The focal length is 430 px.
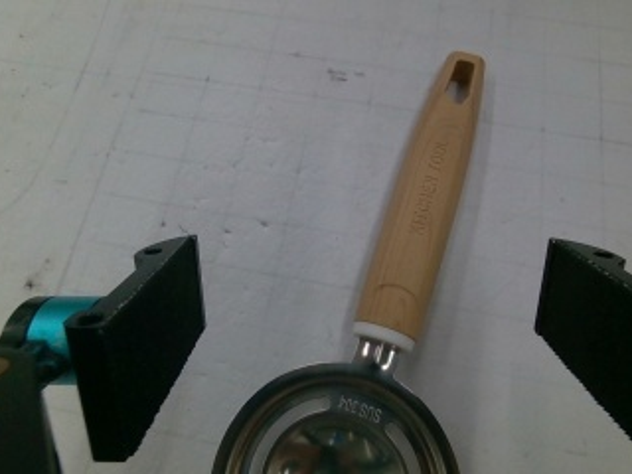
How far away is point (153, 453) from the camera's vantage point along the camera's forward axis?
14.1cm

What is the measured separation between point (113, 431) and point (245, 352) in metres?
0.083

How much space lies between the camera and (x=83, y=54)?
0.634 feet

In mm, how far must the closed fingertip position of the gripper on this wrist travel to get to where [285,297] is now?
51

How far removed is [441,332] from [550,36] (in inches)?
5.64

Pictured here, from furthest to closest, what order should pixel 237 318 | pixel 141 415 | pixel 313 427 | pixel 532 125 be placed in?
pixel 532 125 → pixel 237 318 → pixel 313 427 → pixel 141 415

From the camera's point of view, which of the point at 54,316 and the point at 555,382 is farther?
the point at 555,382

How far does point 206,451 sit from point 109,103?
144 mm

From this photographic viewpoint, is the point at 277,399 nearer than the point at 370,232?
Yes

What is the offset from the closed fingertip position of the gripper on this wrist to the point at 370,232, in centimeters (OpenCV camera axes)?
(0.8, -0.9, 4.9)

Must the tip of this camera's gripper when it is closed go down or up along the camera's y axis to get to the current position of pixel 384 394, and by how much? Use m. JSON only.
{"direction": "down", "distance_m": 0.040}

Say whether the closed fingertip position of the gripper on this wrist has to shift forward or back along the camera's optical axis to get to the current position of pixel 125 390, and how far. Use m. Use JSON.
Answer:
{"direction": "back", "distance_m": 0.043}

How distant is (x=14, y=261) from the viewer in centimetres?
16.4

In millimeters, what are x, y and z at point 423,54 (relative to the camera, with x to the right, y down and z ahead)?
(48, -81, 187)

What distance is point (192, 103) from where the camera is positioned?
0.601 ft

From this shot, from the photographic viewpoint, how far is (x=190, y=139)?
0.178 meters

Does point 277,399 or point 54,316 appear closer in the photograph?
point 54,316

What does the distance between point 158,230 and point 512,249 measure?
0.134 meters

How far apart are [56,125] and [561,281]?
195 mm

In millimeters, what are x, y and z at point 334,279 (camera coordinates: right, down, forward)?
(7, 16, 157)

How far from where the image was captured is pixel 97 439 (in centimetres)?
6.8

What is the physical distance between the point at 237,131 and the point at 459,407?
134 millimetres

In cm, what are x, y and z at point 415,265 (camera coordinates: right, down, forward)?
(3.2, 0.9, 13.8)

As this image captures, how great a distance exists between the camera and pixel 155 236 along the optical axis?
16.5 centimetres

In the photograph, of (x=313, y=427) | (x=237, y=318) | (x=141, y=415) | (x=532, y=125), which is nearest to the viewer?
(x=141, y=415)

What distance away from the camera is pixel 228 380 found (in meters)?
0.147

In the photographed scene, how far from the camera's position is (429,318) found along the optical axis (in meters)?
0.151
